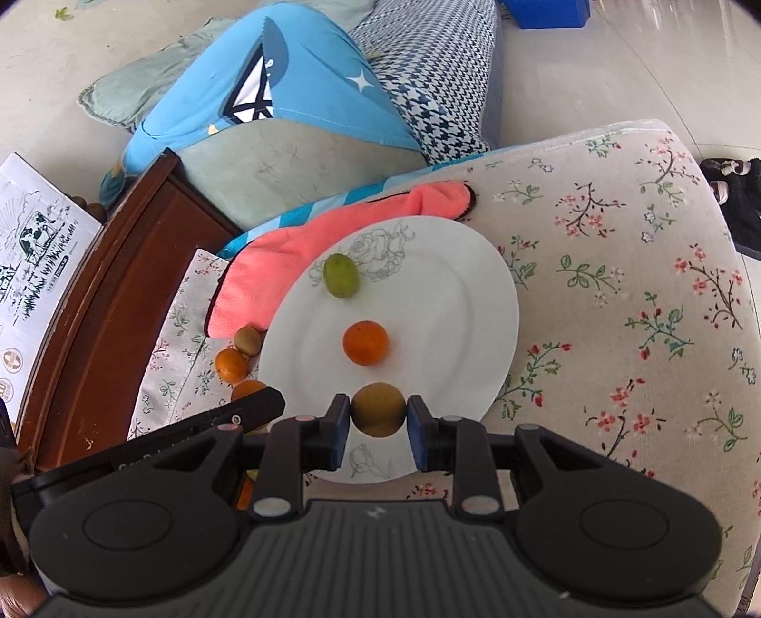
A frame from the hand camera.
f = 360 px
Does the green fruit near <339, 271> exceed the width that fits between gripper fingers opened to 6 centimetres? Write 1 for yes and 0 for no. 0
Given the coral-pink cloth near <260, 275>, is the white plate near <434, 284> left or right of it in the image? right
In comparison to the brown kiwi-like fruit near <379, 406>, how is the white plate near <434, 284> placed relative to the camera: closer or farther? farther
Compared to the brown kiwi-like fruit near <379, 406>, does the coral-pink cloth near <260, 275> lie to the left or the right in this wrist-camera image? left
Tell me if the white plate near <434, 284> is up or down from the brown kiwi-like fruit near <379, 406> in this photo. up
